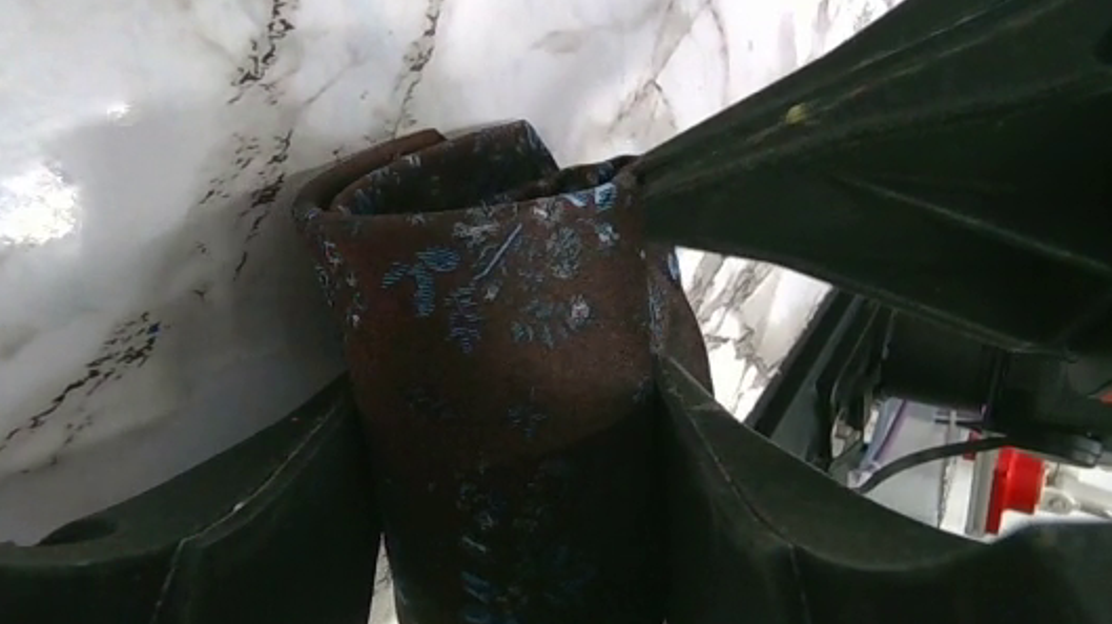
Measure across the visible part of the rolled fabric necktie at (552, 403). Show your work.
True span ≈ 4.3 cm
Endpoints: (370, 447), (653, 380)
Apparent span = sqrt((653 - 370)^2 + (447 - 380)^2) = 291 px
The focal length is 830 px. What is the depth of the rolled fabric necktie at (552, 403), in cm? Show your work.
Distance = focal length * true span / apparent span = 830 * 4.3 / 291 = 12.3 cm
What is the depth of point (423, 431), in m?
0.11
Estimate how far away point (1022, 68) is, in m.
0.11
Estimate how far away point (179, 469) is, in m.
0.12
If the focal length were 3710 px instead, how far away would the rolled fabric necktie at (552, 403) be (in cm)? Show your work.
Distance = focal length * true span / apparent span = 3710 * 4.3 / 291 = 54.8 cm
